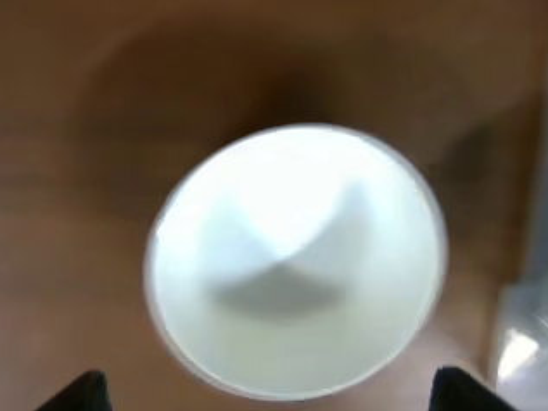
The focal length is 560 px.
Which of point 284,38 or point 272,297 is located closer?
point 284,38

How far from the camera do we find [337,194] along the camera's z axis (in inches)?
10.08

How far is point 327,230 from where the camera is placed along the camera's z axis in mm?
265

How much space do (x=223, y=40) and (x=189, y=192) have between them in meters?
0.067

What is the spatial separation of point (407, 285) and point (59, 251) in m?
0.158

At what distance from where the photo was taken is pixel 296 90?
0.824 feet

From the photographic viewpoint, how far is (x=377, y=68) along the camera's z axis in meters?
0.253

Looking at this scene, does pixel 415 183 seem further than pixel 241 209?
No

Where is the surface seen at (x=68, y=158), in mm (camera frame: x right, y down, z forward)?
(-90, -21, 247)

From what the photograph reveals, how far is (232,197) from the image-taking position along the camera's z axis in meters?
0.255

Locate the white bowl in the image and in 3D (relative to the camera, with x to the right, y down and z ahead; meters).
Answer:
(294, 263), at (0.010, 0.028, 0.271)

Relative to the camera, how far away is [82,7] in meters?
0.229

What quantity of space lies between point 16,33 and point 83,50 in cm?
2.7

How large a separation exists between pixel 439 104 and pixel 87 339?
0.665 ft

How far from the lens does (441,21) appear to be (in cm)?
25.0

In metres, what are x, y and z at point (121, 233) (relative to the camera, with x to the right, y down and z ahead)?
(-0.070, 0.013, 0.260)

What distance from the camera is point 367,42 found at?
0.816ft

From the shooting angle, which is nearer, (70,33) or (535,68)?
(70,33)
